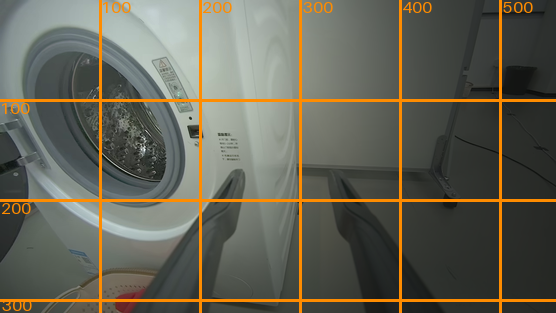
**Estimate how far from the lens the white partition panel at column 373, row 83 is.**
approx. 0.806 m

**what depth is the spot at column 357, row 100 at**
approx. 0.848 m

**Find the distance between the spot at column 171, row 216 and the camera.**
approx. 0.451 m

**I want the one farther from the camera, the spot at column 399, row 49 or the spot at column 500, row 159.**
the spot at column 500, row 159

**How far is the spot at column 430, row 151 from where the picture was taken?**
approx. 0.879 m

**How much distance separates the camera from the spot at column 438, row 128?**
approx. 0.831 m

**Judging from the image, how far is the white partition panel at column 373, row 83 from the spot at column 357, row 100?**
approx. 0.083 m

